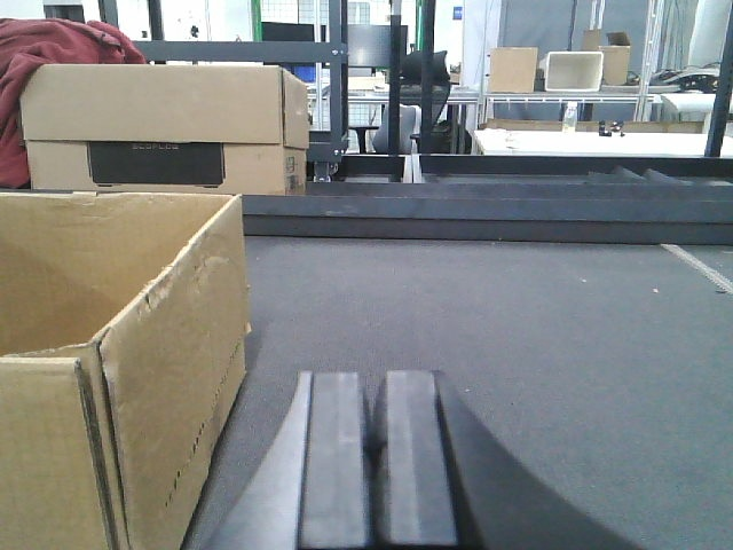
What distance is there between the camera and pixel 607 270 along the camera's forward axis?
2.832 feet

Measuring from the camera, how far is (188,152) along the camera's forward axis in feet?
3.32

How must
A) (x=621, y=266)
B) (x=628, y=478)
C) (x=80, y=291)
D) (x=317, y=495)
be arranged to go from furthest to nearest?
1. (x=621, y=266)
2. (x=80, y=291)
3. (x=628, y=478)
4. (x=317, y=495)

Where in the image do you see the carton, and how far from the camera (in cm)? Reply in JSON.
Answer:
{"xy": [116, 344], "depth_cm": 27.9}

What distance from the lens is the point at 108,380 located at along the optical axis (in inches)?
10.88

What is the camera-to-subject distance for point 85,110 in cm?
98.6

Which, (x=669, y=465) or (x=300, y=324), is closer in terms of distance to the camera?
(x=669, y=465)

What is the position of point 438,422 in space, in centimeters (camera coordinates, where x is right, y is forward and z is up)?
(1.2, 9.2, -2.7)

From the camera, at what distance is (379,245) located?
977mm

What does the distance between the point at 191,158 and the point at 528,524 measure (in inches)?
40.40

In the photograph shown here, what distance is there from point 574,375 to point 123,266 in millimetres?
480

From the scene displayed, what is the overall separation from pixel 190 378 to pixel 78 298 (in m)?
0.27

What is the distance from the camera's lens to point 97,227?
1.871ft

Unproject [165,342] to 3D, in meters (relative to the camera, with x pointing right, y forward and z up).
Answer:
(-0.121, 0.345, -0.051)

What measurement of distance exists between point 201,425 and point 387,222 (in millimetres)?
626

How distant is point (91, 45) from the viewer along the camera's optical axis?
1.03 m

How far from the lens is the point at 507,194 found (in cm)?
105.6

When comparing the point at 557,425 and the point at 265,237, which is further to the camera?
the point at 265,237
